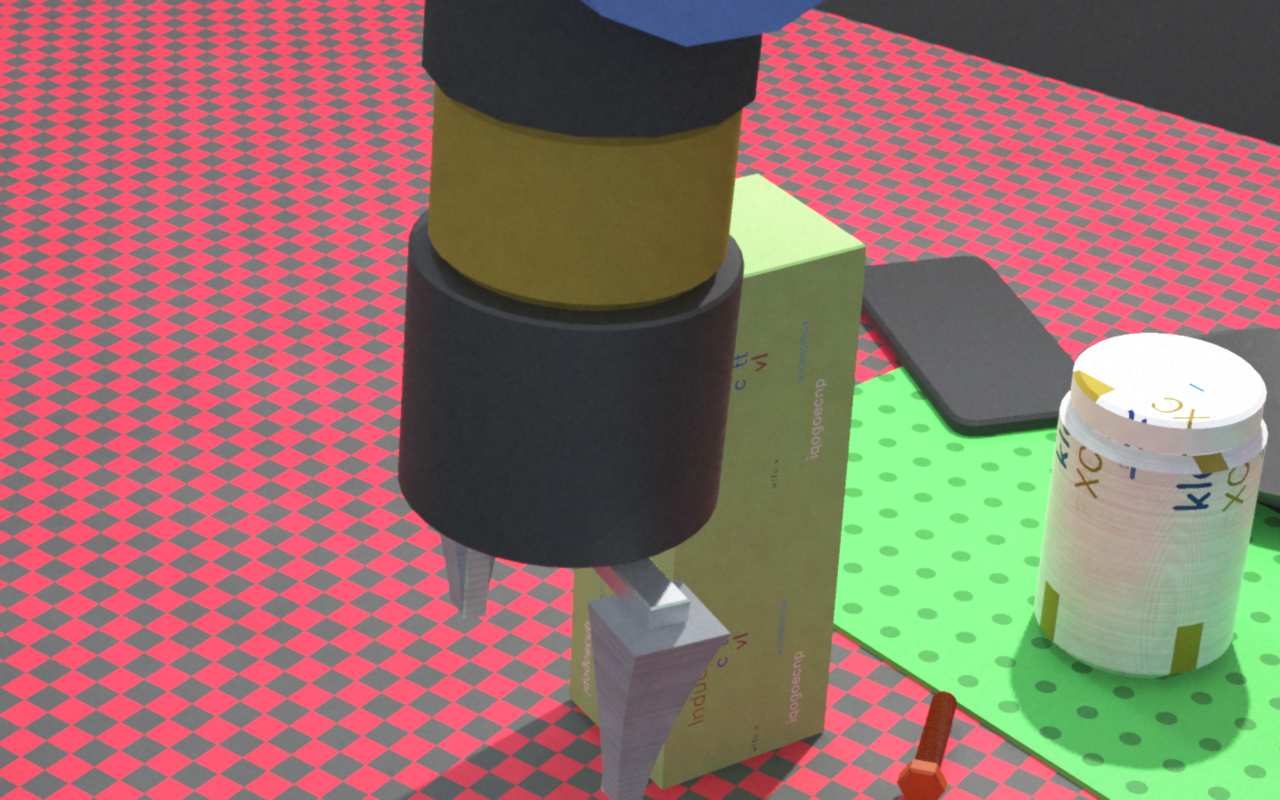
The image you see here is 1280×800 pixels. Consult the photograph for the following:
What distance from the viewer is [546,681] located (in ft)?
3.517

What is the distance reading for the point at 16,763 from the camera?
3.326ft

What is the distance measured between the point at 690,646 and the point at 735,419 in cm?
37.1

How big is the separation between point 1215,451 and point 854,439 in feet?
0.781

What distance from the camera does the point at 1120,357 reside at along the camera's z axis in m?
1.068

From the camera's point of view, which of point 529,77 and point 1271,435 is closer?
point 529,77

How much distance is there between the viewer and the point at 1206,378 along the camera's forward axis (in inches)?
41.57

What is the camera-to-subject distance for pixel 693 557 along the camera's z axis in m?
0.969

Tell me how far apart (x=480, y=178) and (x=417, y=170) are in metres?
0.926

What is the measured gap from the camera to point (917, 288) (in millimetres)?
1354

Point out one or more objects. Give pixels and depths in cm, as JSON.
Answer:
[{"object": "jar", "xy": [1151, 505], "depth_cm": 104.0}, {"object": "bolt", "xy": [930, 752], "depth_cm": 102.2}]

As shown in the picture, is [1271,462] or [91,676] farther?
[1271,462]

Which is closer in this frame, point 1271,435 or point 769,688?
point 769,688

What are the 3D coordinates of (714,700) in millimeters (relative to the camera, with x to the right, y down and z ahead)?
(27, 110, 1008)

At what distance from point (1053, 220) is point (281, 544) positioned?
501 millimetres

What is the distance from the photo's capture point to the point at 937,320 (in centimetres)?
132.5

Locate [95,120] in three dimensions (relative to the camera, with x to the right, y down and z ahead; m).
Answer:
(-0.299, -0.154, 1.516)

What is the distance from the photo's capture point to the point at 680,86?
1.778 feet
